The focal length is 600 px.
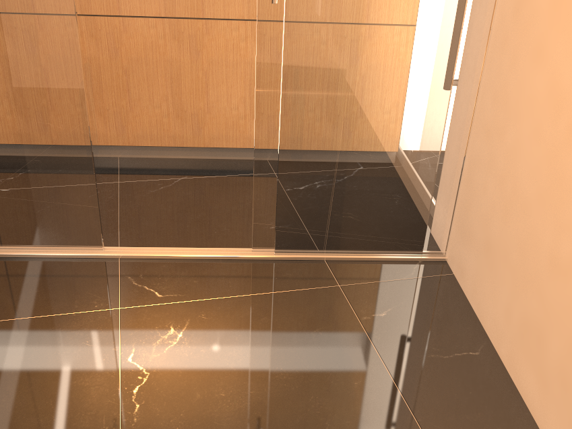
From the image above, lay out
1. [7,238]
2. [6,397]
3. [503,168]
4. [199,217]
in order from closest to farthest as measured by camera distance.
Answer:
[6,397] < [503,168] < [7,238] < [199,217]

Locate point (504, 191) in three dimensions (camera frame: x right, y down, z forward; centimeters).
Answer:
(87, -9, 239)

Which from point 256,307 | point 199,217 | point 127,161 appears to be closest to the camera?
point 256,307

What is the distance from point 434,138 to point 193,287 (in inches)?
51.1

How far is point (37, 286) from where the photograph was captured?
2.68m

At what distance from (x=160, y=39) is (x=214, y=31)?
34 cm

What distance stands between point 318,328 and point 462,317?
2.12 ft

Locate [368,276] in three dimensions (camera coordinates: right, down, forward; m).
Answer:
(0.40, 0.30, 2.88)

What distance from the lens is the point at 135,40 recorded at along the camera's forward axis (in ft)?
12.0

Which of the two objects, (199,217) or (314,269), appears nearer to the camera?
(314,269)

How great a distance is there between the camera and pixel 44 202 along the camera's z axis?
2.81 m

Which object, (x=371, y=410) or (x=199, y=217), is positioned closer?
(x=371, y=410)

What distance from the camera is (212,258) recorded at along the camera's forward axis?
9.68 ft

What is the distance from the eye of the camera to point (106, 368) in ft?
7.33

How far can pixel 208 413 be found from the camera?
206cm

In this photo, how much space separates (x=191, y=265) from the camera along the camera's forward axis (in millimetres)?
2894

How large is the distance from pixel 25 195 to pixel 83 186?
0.28m

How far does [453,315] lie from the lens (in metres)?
2.64

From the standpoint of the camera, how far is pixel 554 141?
2014 millimetres

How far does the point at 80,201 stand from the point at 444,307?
175 centimetres

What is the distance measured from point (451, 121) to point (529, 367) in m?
1.12

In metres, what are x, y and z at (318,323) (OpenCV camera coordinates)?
(0.14, 0.46, 2.54)

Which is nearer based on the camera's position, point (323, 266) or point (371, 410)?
point (371, 410)
